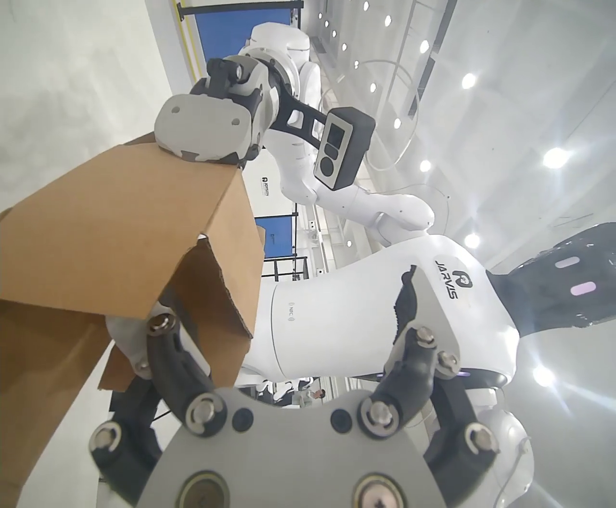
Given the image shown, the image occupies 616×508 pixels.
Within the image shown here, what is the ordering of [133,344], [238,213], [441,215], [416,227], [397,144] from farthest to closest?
[397,144], [441,215], [416,227], [238,213], [133,344]

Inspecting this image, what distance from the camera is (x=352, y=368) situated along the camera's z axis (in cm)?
41.8

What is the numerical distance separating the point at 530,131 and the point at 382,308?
4977 millimetres

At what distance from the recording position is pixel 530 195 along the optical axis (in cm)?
345.8

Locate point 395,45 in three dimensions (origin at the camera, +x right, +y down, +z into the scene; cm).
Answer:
(225.2, -475.6, 482.5)

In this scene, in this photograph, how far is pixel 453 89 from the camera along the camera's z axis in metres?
4.10

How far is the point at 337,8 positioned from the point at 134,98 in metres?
8.34

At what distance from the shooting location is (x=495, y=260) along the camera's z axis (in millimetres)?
3920

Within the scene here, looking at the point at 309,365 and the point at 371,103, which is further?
the point at 371,103

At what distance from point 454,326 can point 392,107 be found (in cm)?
685.9

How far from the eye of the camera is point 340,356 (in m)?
0.42

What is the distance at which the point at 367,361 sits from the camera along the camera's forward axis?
39.8 centimetres

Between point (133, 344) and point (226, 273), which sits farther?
point (226, 273)

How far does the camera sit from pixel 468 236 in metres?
4.27

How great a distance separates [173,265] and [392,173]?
662.3 cm

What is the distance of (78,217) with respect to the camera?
0.275 feet

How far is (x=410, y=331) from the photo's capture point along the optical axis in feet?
0.27

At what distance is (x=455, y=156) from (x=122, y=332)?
19.075ft

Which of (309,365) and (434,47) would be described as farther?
(434,47)

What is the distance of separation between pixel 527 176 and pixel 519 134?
0.68m

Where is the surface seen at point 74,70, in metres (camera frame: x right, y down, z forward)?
(-0.249, -0.213, 0.231)

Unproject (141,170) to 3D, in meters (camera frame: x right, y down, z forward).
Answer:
(-0.079, -0.046, 0.116)

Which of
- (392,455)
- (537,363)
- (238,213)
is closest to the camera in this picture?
(392,455)
